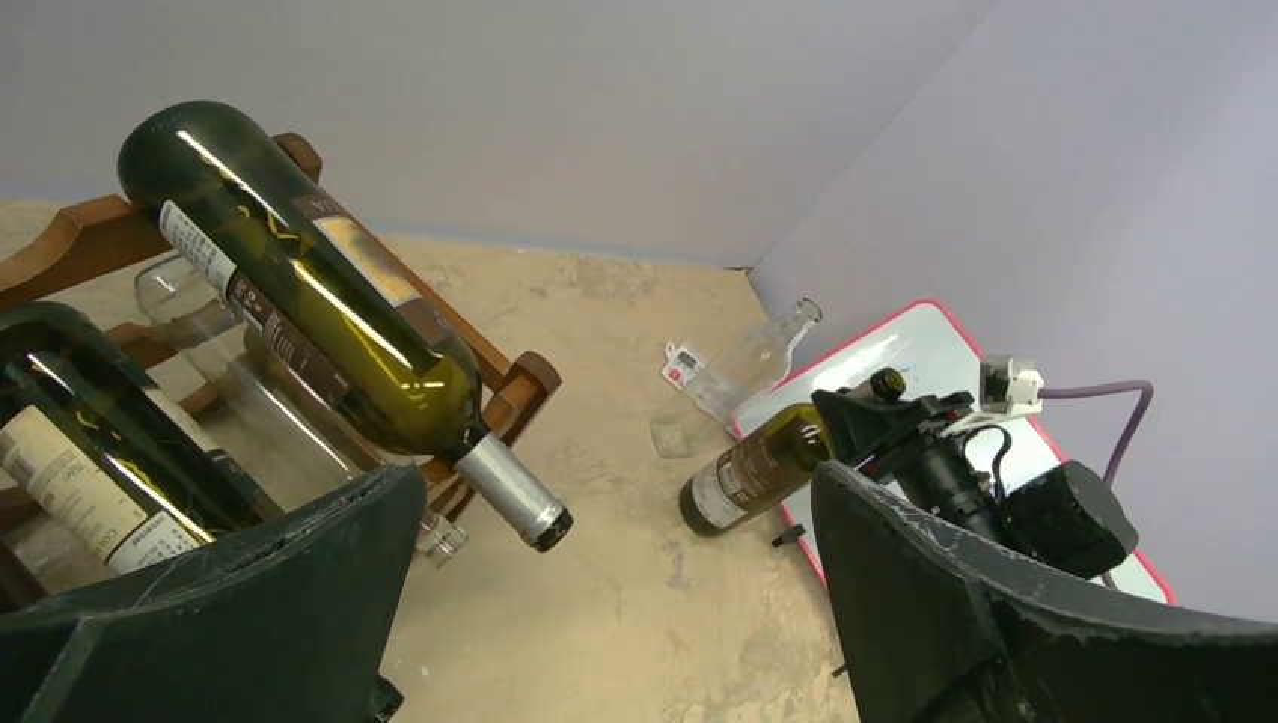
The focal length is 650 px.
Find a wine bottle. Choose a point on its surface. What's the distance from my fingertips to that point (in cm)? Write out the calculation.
Where the fingertips would meet: pixel (614, 477), depth ≈ 14.8 cm
Wine bottle: pixel (299, 267), depth ≈ 31.2 cm
Forward = object depth − fingertip depth = 31.2 − 14.8 = 16.4 cm
Right of the fingertips ≈ -16.2 cm
Down from the fingertips ≈ -7.4 cm
Total distance = √(forward² + right² + down²) = √(16.4² + (-16.2)² + (-7.4)²) = 24.2 cm
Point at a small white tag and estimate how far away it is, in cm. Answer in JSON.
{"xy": [677, 368], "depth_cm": 86.0}
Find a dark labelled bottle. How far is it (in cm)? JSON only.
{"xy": [760, 470], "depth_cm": 63.4}
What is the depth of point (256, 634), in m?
0.085
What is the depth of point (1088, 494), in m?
0.429
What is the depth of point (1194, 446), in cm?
64.6
